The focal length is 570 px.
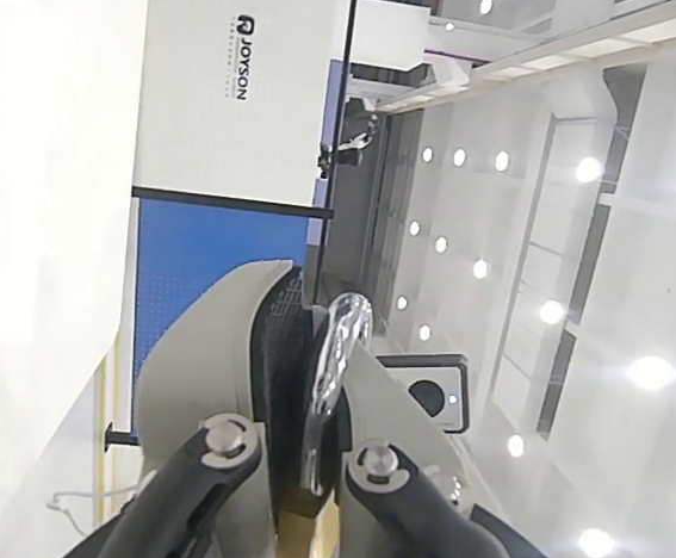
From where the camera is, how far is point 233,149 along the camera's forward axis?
3.018 m

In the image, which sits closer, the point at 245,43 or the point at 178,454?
the point at 178,454

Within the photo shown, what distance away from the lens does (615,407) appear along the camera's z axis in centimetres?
501.2

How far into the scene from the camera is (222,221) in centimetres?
311.9

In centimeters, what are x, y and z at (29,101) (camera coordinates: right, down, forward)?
(-18.3, -10.5, 33.5)

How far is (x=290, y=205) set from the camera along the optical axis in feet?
10.230

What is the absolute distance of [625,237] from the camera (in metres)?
5.154

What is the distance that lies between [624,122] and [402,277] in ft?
10.714

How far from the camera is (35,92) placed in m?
0.340

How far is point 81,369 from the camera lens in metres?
0.548

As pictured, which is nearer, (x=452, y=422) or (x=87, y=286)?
(x=452, y=422)

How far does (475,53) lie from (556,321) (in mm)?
2997

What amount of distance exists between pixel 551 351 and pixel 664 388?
4.575 ft

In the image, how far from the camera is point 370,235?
801.6cm

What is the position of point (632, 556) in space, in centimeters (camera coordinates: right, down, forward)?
(249.2, 233.3, 463.8)

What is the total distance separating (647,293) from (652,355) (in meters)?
0.526

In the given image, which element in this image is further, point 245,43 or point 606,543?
point 606,543

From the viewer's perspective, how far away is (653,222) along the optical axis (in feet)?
16.033

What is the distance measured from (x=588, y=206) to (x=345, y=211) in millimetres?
3255

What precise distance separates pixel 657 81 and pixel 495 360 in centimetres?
323.1

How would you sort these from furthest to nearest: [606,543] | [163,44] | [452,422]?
1. [606,543]
2. [163,44]
3. [452,422]

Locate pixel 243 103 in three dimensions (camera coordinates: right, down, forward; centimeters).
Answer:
(-48.2, -89.6, 296.0)

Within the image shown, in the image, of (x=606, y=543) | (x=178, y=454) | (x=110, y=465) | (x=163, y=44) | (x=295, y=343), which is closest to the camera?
(x=178, y=454)
